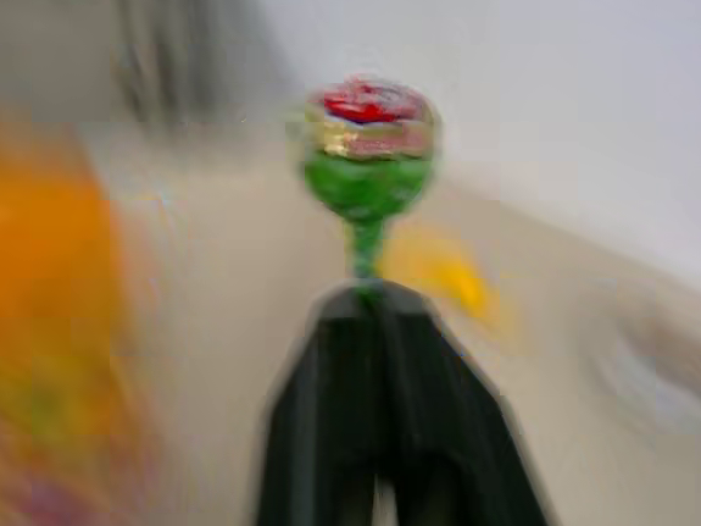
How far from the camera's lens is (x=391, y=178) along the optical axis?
9.7 centimetres

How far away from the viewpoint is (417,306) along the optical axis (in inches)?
3.16

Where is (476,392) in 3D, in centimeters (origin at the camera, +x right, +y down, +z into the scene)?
(1.7, 1.8, 6.6)

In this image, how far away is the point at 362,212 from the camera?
101 mm

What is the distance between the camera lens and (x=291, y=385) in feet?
0.22

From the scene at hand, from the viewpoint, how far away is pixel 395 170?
3.79 inches

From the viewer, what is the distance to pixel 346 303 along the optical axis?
0.274 feet

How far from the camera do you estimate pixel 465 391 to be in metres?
0.07

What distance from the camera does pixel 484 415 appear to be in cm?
6.4

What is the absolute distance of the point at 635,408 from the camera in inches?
15.25

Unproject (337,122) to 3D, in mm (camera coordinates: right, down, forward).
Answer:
(-3, -29, 98)
